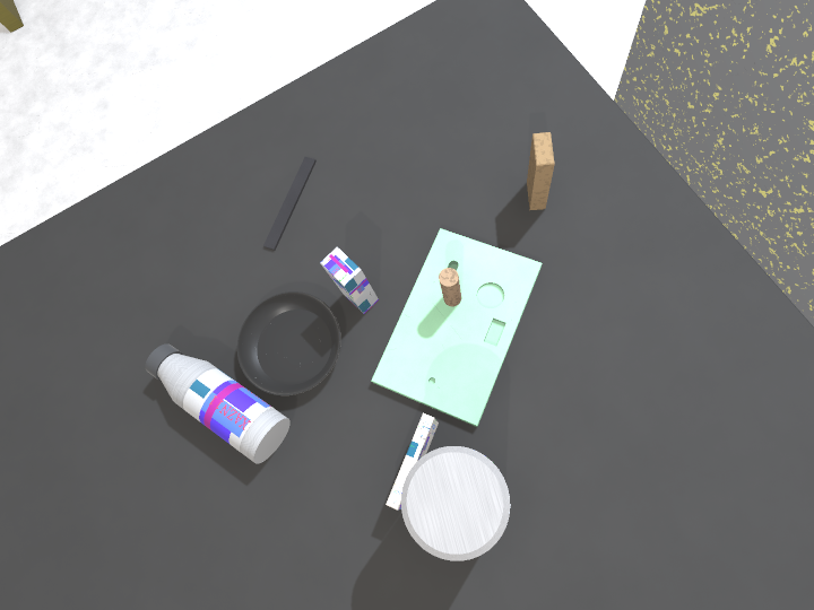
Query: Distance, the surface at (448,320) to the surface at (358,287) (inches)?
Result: 3.3 in
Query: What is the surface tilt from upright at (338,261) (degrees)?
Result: 90 deg
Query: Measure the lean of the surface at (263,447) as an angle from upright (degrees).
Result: 1 deg
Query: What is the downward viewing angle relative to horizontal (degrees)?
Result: 71 deg
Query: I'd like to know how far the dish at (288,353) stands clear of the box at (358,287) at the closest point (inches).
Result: 0.7 in
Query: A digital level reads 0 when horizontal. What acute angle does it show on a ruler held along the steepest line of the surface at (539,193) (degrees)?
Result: 90 deg
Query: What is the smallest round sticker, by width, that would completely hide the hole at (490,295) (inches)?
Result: 0.9 in
